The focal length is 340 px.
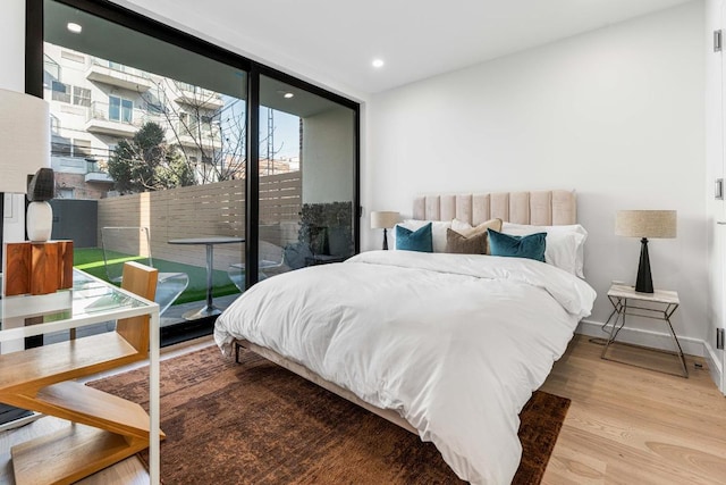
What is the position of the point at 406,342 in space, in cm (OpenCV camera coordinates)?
(18, 40, 138)

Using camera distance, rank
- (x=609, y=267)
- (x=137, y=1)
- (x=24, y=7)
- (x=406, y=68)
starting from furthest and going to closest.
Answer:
(x=406, y=68) → (x=609, y=267) → (x=137, y=1) → (x=24, y=7)

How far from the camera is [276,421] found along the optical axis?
1763mm

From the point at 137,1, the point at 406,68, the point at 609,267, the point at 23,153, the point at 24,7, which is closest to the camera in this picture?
the point at 23,153

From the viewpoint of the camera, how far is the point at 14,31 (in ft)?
6.70

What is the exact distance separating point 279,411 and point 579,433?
1.51 metres

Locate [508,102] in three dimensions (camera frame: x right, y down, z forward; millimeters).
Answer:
(1470, -1407, 3457)

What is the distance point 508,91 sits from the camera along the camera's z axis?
3.46 m

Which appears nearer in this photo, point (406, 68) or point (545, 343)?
point (545, 343)

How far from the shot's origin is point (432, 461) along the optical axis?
4.83 feet

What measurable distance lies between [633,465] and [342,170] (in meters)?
3.85

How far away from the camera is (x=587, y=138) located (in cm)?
303

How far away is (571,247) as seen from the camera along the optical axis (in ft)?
8.76

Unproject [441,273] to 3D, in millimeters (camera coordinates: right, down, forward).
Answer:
(567, 220, 2465)

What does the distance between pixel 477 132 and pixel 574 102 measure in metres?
0.90

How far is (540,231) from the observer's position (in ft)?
9.52

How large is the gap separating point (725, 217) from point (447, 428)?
7.24 feet

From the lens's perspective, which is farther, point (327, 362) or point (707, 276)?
point (707, 276)

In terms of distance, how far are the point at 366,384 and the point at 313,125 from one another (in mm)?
3394

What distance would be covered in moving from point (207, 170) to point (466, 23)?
8.54 ft

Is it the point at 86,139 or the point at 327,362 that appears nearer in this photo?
the point at 327,362

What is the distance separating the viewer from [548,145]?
3225mm

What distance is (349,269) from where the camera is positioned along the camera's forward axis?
2.50 metres
